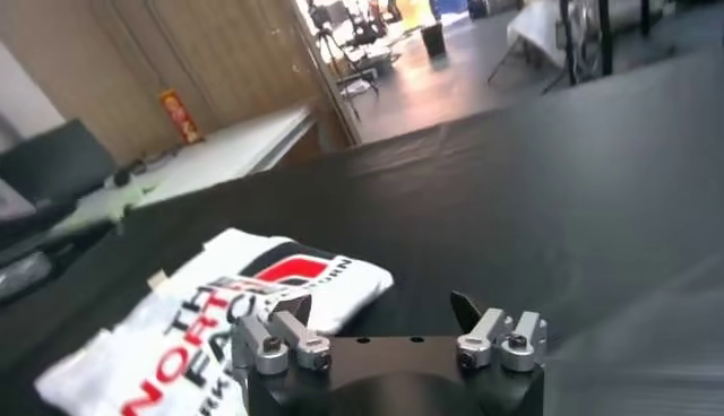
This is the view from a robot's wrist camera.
In this picture, how far from the camera is the spot at pixel (82, 243)? Answer in mm. 873
is the spot at pixel (259, 391) more distant from the lens than the spot at pixel (179, 196)
(yes/no) No
Which one is closer to the lens, the spot at pixel (147, 71) or the spot at pixel (412, 122), in this image? spot at pixel (147, 71)
Camera-wise, the spot at pixel (184, 221) or the spot at pixel (122, 79), which is closer? spot at pixel (184, 221)
What's the distance between the spot at pixel (259, 391) and the spot at pixel (412, 122)? Answer in mm. 3102
